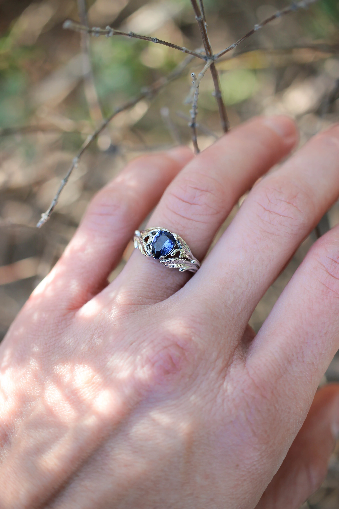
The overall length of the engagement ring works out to 20 mm.
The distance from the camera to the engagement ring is 125 mm.
